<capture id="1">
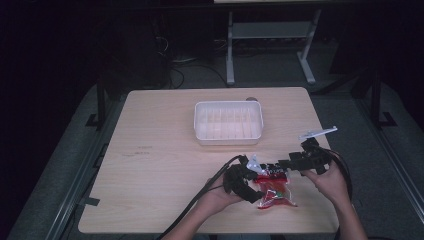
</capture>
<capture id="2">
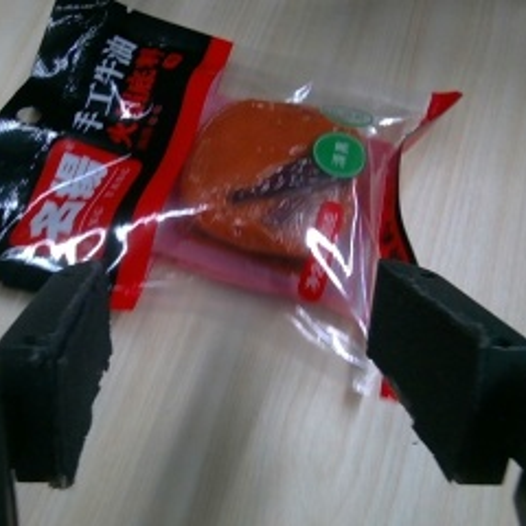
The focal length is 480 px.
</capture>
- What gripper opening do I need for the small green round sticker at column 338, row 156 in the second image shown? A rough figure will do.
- around 18 mm
